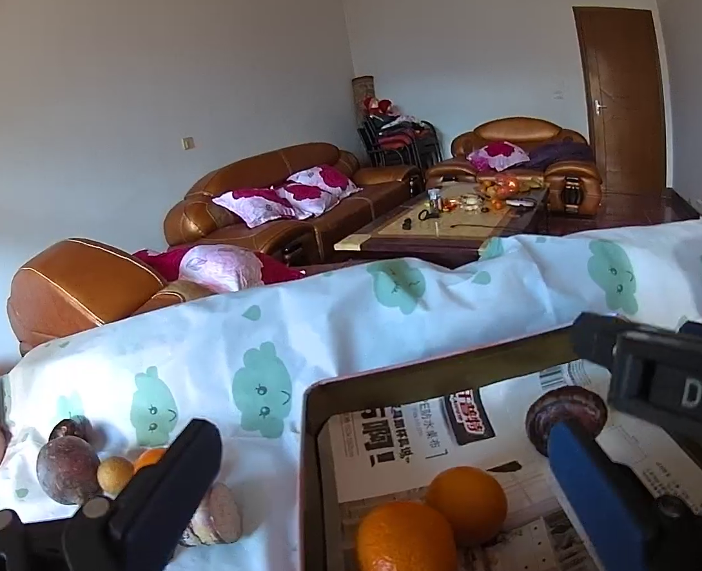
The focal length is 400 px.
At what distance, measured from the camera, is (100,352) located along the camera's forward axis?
28.5cm

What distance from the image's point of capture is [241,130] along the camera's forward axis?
301.4cm

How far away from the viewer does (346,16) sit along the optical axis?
13.362 ft

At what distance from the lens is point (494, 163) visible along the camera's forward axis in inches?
126.74

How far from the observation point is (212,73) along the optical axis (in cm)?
269.4

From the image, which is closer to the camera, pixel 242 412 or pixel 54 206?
pixel 242 412

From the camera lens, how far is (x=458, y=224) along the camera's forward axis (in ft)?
5.58

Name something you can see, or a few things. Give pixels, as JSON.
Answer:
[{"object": "open tin box", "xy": [310, 514]}]

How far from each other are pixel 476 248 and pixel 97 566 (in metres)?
1.47

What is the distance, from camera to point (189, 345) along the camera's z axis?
0.28m

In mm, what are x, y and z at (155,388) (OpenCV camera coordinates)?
(-151, 76, 270)

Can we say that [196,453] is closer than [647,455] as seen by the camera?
Yes

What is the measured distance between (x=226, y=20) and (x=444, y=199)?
8.208 ft

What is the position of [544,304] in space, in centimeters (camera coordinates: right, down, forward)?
(13.8, 1.2, 25.8)

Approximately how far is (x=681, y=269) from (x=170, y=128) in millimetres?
2936

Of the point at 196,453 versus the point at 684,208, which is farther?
the point at 684,208

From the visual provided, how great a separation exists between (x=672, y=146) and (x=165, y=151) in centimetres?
474.3

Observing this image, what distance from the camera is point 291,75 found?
11.350 ft
